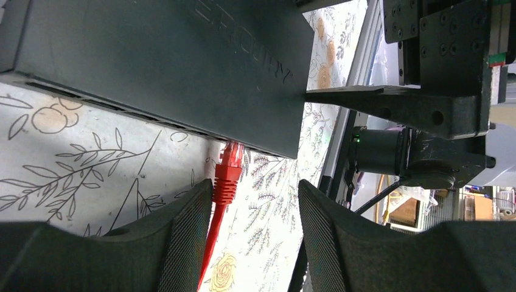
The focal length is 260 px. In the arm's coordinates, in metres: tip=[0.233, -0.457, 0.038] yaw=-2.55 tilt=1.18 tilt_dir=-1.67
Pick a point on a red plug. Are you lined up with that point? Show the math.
Red plug: pixel (228, 168)
Going straight down, the gripper lands at: (242, 180)
Error right in the picture ≈ -0.010 m
Error up in the picture ≈ 0.007 m
Picture right, in the arm's axes = (cos(yaw), sin(yaw)) = (cos(-2.55), sin(-2.55)) = (-0.830, -0.558)
Picture up, in the arm's axes = (-sin(yaw), cos(yaw)) = (0.558, -0.830)
Move = error right * picture right + error up * picture up = -0.010 * (-0.830, -0.558) + 0.007 * (0.558, -0.830) = (0.012, 0.000) m
New position = tip + move = (0.233, -0.457) + (0.012, 0.000) = (0.245, -0.457) m
Length of the move = sqrt(0.012^2 + 0.000^2) = 0.012 m
Lined up (within 0.02 m)? 0.012 < 0.02, so yes
